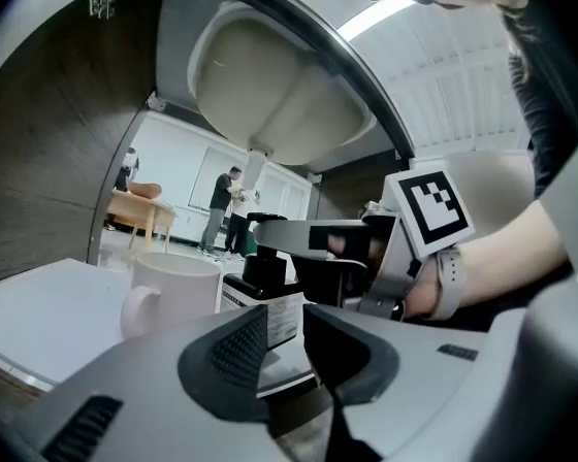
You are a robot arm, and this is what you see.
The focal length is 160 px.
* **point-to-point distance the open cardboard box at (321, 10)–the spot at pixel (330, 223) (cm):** not in view
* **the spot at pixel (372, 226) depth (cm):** 11.4
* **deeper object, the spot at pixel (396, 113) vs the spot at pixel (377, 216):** spot at pixel (396, 113)
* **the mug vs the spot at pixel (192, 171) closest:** mug
